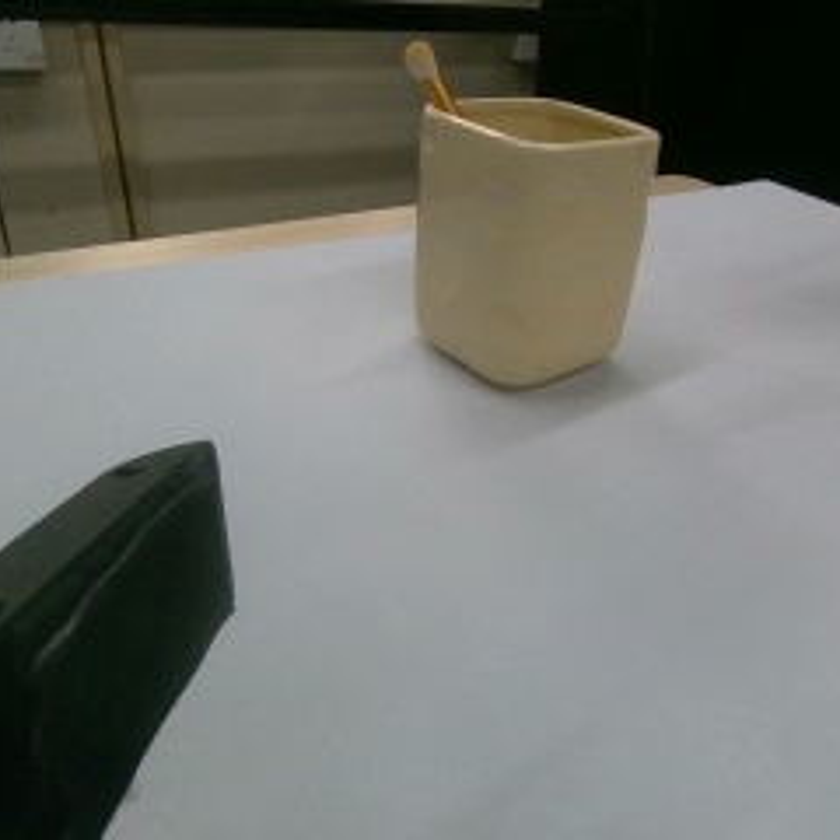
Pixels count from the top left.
To hold on to the wall socket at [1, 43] with a single half-width crop, which side should I cut away, right or left?

Right.

If the gripper is at the image centre, which way, right or left, must it move in the image to reach the wall socket?

Left.

Which of the wall socket or the cream square cup would a ball rolled straight from the camera at constant speed take longer to hit, if aimed at each in turn?

The wall socket.

Would it be incorrect to say the wall socket sits farther from the lens than the cream square cup?

No.

